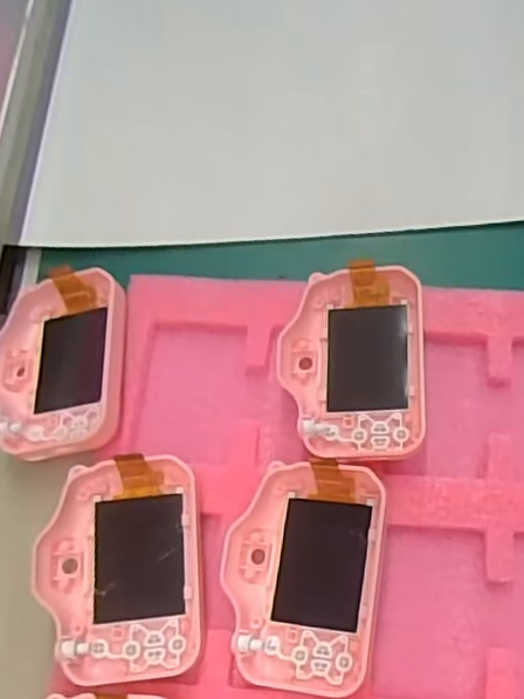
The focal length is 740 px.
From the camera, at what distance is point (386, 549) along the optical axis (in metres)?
0.29

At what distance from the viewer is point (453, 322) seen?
12.76 inches

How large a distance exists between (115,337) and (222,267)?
0.07m

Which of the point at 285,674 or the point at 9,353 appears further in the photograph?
the point at 9,353

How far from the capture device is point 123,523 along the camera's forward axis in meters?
0.30

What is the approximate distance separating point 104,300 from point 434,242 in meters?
0.16

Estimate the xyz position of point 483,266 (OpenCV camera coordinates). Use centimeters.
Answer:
(11.4, -4.2, 37.1)

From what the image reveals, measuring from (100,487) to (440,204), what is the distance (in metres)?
0.89

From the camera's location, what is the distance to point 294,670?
10.64 inches

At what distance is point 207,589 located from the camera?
0.957 feet

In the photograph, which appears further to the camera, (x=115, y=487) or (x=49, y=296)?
(x=49, y=296)

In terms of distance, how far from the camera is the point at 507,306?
1.056 feet

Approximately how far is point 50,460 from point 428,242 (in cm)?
20.1

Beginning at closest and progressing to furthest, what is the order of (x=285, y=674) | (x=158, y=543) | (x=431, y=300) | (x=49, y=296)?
(x=285, y=674), (x=158, y=543), (x=431, y=300), (x=49, y=296)

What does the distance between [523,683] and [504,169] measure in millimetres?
942

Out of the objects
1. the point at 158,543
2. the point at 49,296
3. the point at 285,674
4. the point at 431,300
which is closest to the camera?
the point at 285,674

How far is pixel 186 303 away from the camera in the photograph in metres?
0.35

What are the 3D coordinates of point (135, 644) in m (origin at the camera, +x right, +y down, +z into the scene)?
(-0.047, 0.113, 0.282)

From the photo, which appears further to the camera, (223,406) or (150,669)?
(223,406)

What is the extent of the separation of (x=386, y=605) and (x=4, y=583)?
0.16 m

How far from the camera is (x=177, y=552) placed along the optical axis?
0.29m

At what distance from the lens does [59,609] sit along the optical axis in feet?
0.95

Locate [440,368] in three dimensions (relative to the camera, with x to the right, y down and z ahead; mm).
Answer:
(80, 9, 324)
